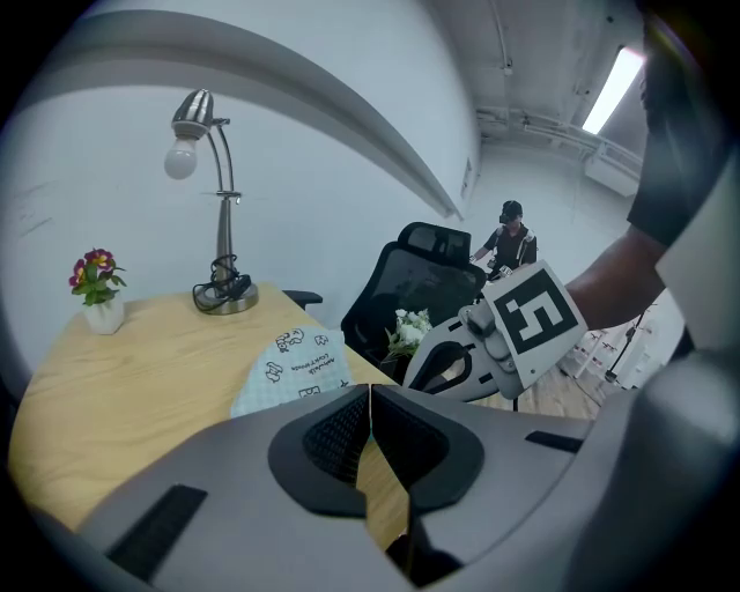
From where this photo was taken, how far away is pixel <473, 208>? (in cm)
260.5 centimeters
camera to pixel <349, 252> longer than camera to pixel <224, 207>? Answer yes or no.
yes
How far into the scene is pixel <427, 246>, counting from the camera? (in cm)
79.9 centimeters
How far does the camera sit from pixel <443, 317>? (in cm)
66.4 centimeters
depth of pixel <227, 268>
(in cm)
32.3 centimeters
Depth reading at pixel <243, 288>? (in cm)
34.2 centimeters
